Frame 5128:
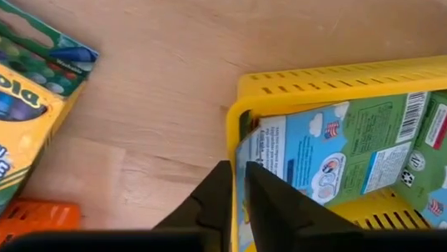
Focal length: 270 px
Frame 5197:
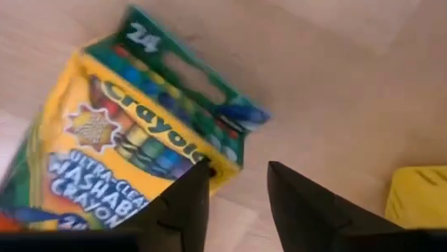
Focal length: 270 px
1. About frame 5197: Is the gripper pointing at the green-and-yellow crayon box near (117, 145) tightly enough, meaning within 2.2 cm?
no
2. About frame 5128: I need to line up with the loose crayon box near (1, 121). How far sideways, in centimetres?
11.1 cm left
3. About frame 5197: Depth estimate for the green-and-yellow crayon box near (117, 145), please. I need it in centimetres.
10.8 cm
